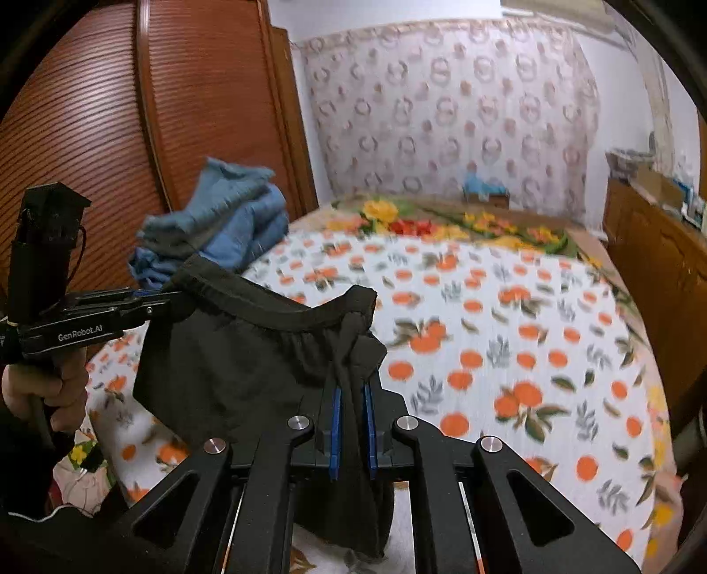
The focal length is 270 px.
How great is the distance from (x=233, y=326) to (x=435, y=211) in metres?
1.265

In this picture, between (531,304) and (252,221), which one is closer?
(531,304)

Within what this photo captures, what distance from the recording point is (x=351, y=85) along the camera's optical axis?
1601 mm

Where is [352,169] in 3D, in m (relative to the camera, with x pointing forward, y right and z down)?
(2.051, 0.019, -1.074)

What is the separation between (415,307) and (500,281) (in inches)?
4.54

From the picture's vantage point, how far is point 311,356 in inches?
5.80

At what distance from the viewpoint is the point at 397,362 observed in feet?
0.738

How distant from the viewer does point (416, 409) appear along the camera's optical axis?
0.186 m

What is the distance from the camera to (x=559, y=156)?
123.8 centimetres

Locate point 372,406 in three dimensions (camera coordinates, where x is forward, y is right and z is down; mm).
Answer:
(87, 8, 35)

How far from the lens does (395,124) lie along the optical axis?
5.531 feet

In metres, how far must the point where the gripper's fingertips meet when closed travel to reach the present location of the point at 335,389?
0.034

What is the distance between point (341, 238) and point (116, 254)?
0.753 metres

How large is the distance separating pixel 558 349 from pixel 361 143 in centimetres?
212.3

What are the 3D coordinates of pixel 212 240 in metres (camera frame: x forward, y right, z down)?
(0.335, -0.188, -0.083)

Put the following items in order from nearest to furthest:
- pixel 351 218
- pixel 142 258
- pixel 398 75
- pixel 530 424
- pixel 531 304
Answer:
pixel 530 424 → pixel 531 304 → pixel 142 258 → pixel 351 218 → pixel 398 75

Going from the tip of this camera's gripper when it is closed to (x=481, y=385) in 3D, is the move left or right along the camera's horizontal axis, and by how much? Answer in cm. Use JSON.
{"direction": "right", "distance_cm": 10.2}

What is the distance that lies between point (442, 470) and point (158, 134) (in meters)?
1.071

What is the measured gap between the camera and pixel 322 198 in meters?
2.276

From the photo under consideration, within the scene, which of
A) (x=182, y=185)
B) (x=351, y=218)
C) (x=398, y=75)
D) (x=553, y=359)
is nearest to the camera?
(x=553, y=359)

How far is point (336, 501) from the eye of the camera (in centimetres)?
9.6

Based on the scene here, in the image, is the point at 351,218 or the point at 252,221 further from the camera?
the point at 351,218

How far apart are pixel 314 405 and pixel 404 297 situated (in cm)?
22.1

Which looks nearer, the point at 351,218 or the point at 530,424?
the point at 530,424

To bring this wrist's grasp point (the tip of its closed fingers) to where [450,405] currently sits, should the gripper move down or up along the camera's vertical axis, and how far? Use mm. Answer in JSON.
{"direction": "down", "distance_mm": 40}

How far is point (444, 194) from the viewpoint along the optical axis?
1850 mm

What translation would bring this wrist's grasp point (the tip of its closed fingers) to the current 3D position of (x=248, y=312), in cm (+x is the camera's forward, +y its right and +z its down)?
(4.9, -7.0, -2.9)
